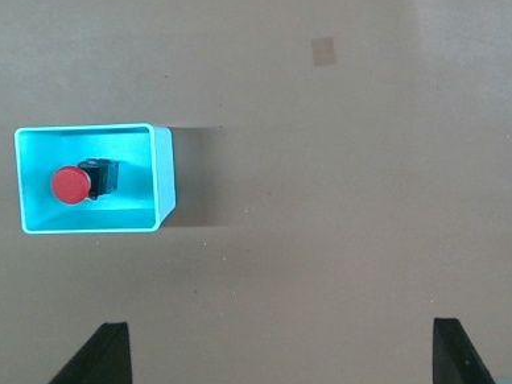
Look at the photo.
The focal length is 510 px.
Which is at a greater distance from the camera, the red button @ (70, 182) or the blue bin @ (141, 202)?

The blue bin.

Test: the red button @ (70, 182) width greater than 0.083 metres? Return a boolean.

False

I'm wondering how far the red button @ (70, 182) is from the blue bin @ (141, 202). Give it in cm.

9.3 centimetres.

